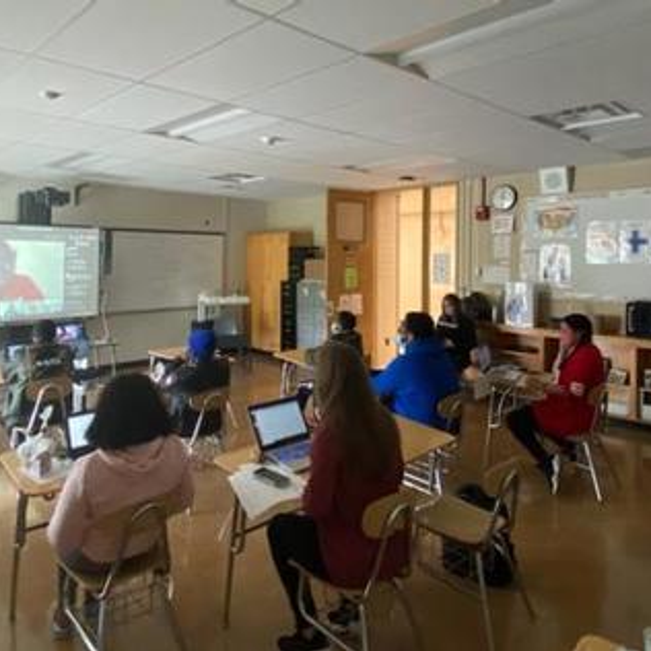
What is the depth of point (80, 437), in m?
2.711
